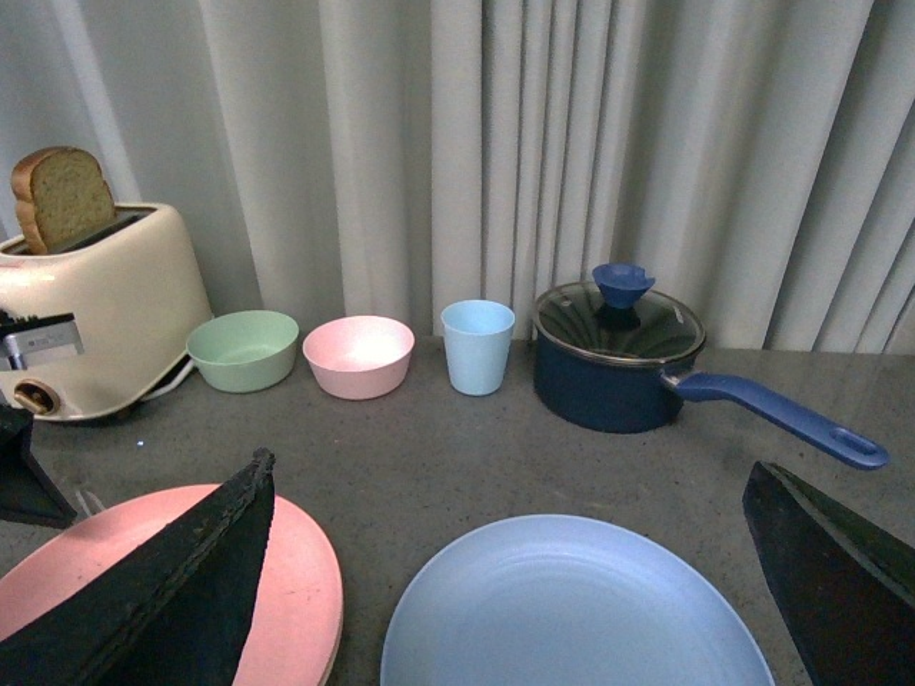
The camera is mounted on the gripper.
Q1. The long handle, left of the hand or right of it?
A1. Right.

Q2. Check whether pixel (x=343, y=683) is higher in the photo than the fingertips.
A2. No.

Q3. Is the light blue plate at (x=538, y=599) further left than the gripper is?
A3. No.

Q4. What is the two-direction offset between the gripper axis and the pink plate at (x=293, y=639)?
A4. Left 4.3 inches, down 10.1 inches.

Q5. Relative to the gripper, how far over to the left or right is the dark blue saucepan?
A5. Right 5.3 inches.

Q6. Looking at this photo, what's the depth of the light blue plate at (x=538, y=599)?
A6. ~15.0 inches.

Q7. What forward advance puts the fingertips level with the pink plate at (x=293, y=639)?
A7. ~5.3 inches.

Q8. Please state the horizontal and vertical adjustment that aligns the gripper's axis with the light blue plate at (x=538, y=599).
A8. Right 1.8 inches, down 10.5 inches.

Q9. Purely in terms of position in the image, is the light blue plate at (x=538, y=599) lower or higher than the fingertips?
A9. Lower.

